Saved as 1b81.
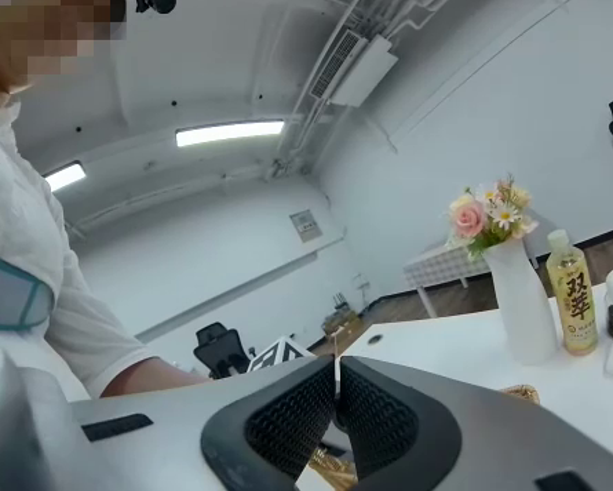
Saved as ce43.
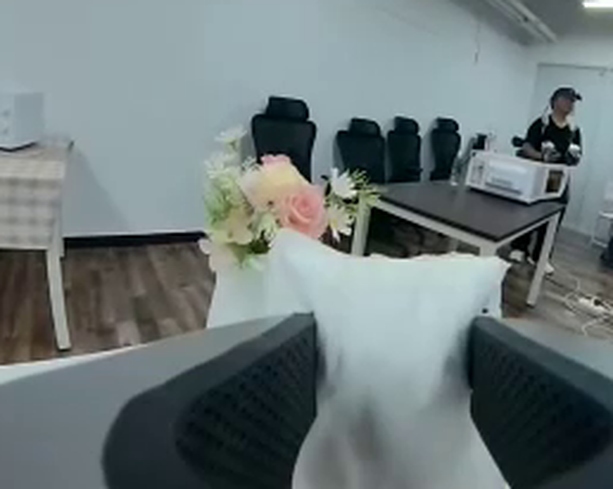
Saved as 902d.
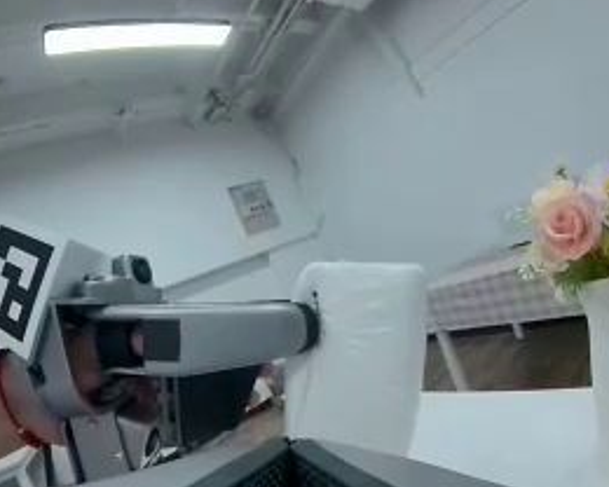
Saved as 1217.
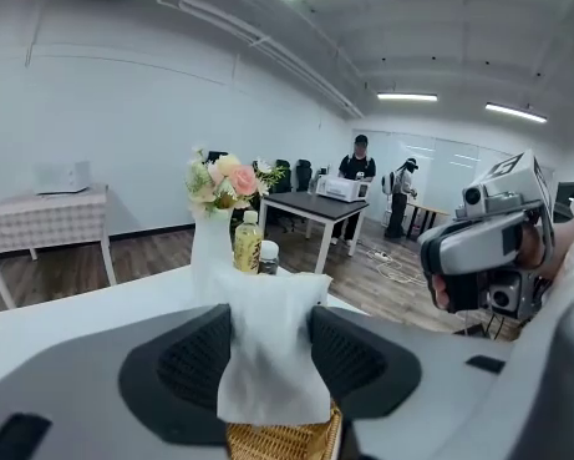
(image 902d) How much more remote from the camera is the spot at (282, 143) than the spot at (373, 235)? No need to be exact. From the camera, the spot at (282, 143) is more distant than the spot at (373, 235) by 0.6 meters.
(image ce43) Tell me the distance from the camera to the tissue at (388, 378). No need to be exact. The tissue at (388, 378) sits 0.1 meters from the camera.
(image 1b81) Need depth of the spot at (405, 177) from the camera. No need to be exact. The spot at (405, 177) sits 2.5 meters from the camera.
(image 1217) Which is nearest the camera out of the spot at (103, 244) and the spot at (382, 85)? Between the spot at (382, 85) and the spot at (103, 244), the nearer to the camera turns out to be the spot at (103, 244).
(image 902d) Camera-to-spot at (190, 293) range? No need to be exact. Relative to the camera, the spot at (190, 293) sits at a depth of 3.0 meters.
